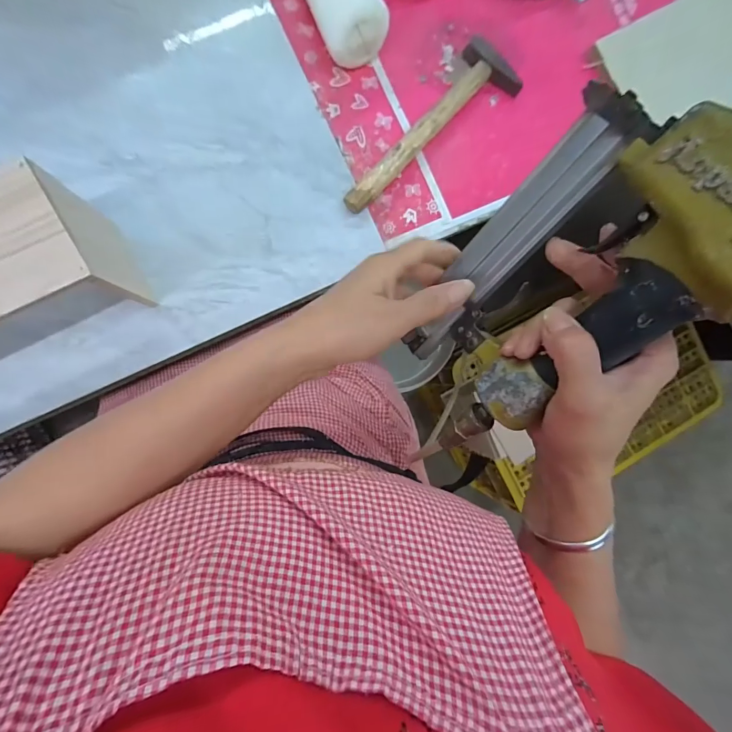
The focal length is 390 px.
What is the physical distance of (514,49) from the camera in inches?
17.79

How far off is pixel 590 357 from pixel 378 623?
0.174 meters

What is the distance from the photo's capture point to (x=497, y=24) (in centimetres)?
45.0

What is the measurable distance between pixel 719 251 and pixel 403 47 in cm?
40.9

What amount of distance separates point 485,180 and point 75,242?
1.294ft

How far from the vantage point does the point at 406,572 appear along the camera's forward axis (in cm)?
18.2

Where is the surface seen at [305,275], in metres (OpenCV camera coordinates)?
(-0.061, -0.092, 0.392)

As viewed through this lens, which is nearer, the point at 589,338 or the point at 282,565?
the point at 282,565

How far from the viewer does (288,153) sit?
1.297 ft

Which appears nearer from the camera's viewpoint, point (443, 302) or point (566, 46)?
point (443, 302)

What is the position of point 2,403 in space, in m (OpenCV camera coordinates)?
(-0.332, 0.034, 0.353)

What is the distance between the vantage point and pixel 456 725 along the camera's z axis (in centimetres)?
14.1

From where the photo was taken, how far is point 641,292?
0.670 ft

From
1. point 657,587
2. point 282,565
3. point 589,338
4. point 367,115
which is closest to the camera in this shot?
point 282,565

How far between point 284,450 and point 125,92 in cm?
38.0

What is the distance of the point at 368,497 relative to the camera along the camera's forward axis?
0.213 m

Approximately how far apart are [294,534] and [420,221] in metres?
0.354

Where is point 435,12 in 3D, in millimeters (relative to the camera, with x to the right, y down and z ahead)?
(78, -397, 433)

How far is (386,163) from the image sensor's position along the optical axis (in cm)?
39.5

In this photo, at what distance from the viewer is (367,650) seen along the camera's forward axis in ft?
0.503

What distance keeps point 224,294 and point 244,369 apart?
0.572ft

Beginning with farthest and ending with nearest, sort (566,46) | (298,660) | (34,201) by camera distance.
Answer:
(566,46)
(34,201)
(298,660)

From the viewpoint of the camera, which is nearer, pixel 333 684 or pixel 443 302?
pixel 333 684
